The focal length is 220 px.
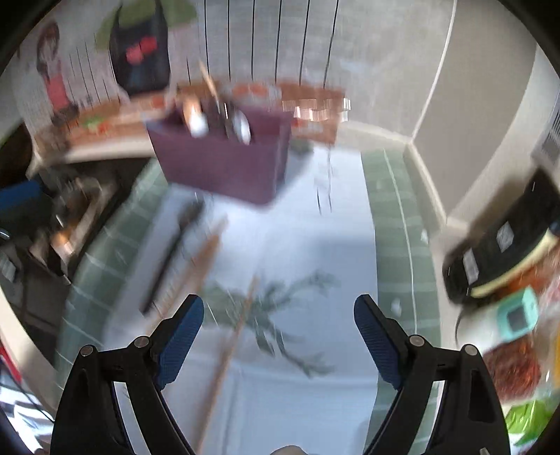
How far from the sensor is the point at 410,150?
31.6cm

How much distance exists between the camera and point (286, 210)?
282 mm

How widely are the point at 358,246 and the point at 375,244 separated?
0.025m

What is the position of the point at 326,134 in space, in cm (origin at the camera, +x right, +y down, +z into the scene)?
(8.6, -18.7, 35.2)

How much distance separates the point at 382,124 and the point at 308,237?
0.262 meters

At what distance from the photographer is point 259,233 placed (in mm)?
260

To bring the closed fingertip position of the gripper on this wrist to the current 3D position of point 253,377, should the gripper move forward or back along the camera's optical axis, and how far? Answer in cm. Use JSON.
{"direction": "forward", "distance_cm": 4.0}

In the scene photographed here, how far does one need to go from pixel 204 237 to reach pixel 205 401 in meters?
0.186

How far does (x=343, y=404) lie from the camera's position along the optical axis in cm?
15.4

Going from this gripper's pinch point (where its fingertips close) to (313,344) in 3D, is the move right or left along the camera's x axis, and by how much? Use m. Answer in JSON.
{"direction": "right", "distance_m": 0.033}

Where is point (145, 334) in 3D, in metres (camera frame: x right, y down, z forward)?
(-0.141, 0.102, 0.180)

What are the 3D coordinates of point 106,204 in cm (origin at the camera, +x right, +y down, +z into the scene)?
(-28.3, -5.4, 26.7)

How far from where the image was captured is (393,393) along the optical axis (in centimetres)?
15.4

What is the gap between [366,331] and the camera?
3.59 inches

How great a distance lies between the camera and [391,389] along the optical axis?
0.516 feet

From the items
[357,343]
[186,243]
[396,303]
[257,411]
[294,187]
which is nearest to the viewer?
[257,411]

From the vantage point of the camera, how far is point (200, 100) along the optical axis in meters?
0.250

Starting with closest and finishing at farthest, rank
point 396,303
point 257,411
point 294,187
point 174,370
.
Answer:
point 174,370
point 257,411
point 396,303
point 294,187

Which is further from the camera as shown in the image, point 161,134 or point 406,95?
point 406,95

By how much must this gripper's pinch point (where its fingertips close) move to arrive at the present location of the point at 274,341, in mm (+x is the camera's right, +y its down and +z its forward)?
(-6, 64, 63)

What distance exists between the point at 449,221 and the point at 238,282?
11.02 inches

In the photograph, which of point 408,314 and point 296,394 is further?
point 408,314

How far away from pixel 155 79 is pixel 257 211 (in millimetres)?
351

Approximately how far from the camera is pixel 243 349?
0.185m

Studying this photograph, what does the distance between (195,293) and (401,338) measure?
0.664 feet

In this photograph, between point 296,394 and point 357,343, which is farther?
point 357,343

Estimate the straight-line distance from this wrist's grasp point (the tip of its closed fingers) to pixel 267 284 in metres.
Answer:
0.099
